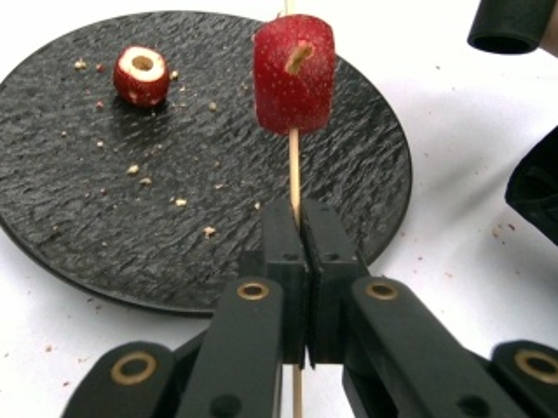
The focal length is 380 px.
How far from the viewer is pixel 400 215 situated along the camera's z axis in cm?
17.6

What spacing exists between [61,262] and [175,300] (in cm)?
4.3

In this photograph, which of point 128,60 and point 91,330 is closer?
point 91,330

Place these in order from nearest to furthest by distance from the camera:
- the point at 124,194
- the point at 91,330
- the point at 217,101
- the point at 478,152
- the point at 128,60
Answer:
the point at 91,330 < the point at 124,194 < the point at 128,60 < the point at 217,101 < the point at 478,152

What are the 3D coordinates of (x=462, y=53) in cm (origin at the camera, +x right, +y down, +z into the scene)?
(15.5, -13.2, 32.8)

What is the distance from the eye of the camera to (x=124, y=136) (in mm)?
187

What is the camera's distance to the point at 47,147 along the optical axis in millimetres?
167

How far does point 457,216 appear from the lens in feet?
0.704

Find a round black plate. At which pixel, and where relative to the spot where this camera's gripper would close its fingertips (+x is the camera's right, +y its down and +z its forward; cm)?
(150, 216), offset (-5.9, -0.4, 4.8)

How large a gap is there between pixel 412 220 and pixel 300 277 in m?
0.143

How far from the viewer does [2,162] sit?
0.152 meters

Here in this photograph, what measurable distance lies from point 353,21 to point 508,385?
0.330 m

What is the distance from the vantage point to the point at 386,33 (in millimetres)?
326

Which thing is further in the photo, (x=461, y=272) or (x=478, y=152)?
(x=478, y=152)

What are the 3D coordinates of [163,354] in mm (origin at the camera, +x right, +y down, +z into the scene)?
(-19, 23, 59)

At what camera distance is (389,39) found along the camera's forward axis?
321 millimetres

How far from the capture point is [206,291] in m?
0.138

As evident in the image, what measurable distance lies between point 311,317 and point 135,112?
6.42 inches

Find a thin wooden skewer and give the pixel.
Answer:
[292, 166]
